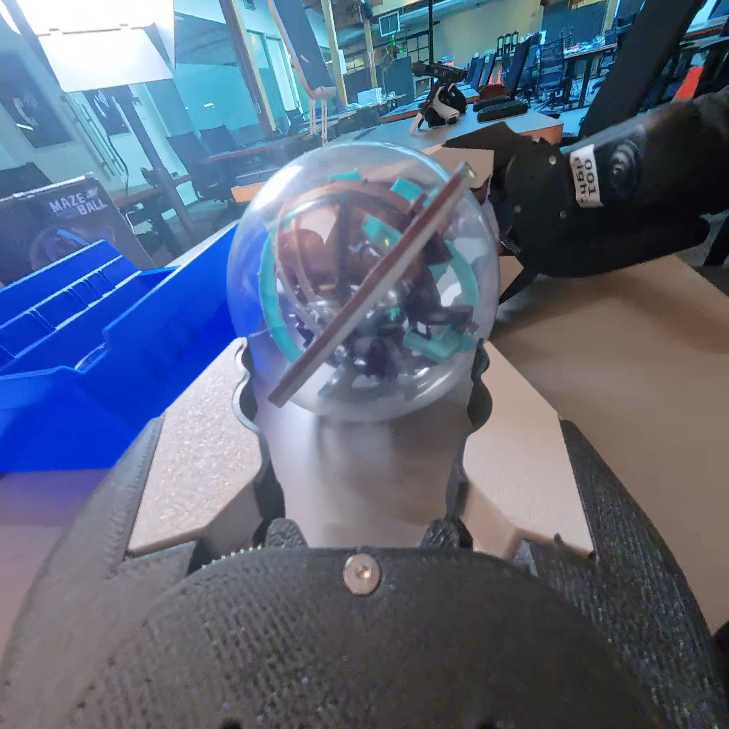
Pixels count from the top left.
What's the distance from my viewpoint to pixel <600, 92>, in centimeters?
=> about 101.4 centimeters
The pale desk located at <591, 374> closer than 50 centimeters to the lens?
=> yes
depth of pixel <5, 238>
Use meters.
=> about 0.311 meters
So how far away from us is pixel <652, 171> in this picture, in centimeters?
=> about 16.2 centimeters
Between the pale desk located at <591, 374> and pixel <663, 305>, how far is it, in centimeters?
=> about 11.0 centimeters
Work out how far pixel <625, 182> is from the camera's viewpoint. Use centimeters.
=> about 18.0 centimeters
